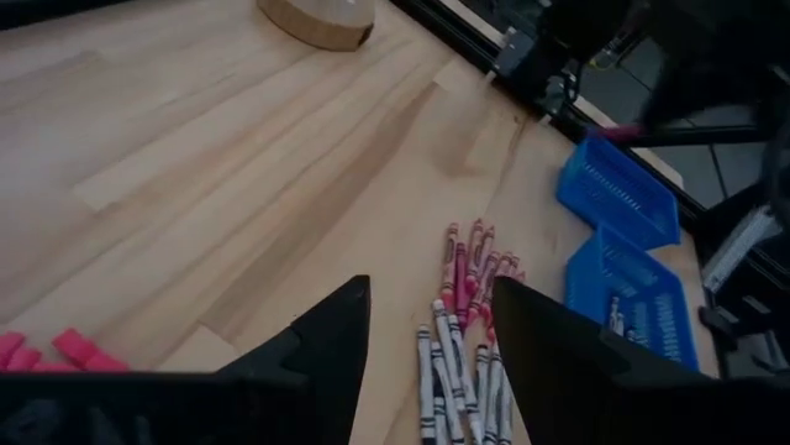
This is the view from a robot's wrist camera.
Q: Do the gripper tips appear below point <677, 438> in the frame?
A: No.
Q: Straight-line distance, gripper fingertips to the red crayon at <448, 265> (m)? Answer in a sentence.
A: The distance from the fingertips to the red crayon at <448, 265> is 0.246 metres.
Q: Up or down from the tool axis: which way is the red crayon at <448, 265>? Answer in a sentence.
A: For pointing at the red crayon at <448, 265>, the required vertical shift in the tool frame is down.
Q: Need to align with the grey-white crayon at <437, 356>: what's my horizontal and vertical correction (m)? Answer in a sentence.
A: Depth aside, aligning with the grey-white crayon at <437, 356> needs a move of 0.019 metres right and 0.138 metres down.
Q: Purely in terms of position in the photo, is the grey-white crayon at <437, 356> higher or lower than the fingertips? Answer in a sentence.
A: In the photo, the grey-white crayon at <437, 356> appears lower than the fingertips.
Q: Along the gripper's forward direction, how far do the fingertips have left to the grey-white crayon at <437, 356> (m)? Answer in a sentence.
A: Moving straight along its axis, the tool tip reaches the level of the grey-white crayon at <437, 356> after 0.150 metres.
